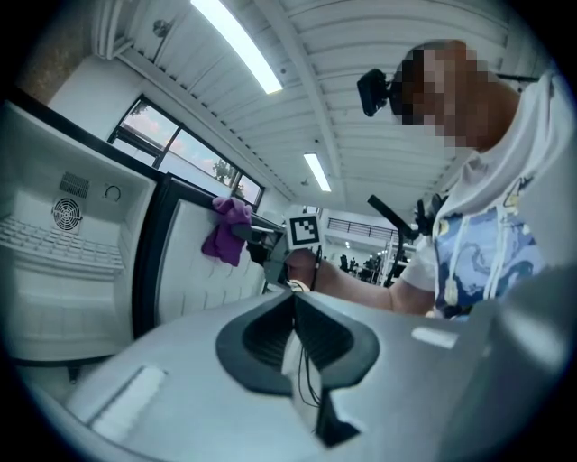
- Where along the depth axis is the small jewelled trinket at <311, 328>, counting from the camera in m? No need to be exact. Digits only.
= not in the image
